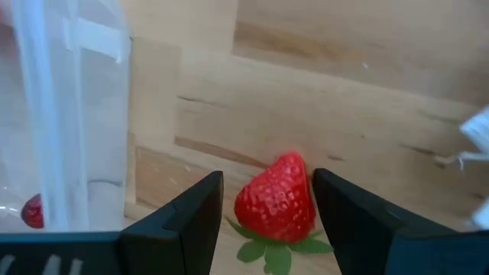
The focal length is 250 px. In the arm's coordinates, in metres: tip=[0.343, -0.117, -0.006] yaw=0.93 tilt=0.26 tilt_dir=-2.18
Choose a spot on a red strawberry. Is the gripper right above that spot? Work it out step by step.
Red strawberry: pixel (276, 202)
Going straight down, the gripper lands at: (270, 181)
Offset right in the picture ≈ 0.005 m
Offset up in the picture ≈ 0.000 m
Picture right, in the arm's axes = (cos(yaw), sin(yaw)) = (cos(0.93), sin(0.93)) = (0.598, 0.802)
Picture up, in the arm's axes = (-sin(yaw), cos(yaw)) = (-0.802, 0.598)
Move = offset right × picture right + offset up × picture up = 0.005 × (0.598, 0.802) + 0.000 × (-0.802, 0.598) = (0.003, 0.004) m
New position = tip + move = (0.343, -0.117) + (0.003, 0.004) = (0.346, -0.113) m
Length of the move = √(0.003² + 0.004²) = 0.005 m
Lined up (within 0.02 m)? 0.005 < 0.02, so yes
